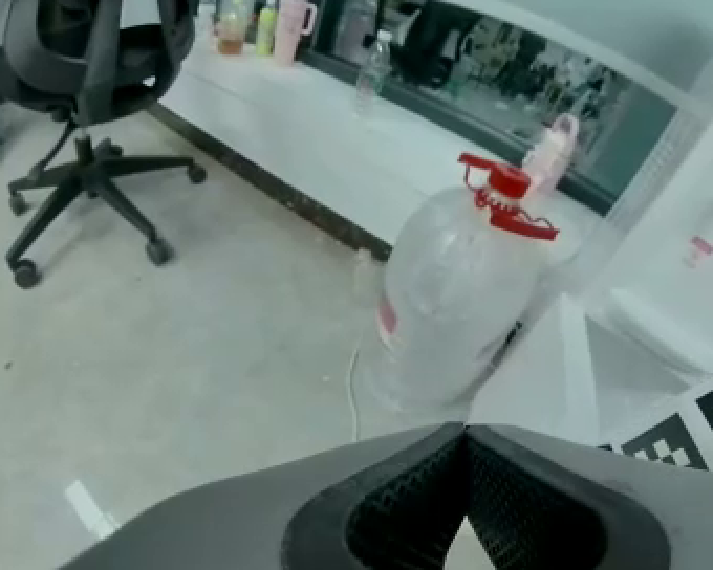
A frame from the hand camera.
distance from camera to the surface at column 680, row 193:
231 millimetres
the surface at column 663, row 443 depth from viewpoint:
101 millimetres
the surface at column 646, row 474 camera range:
52 millimetres
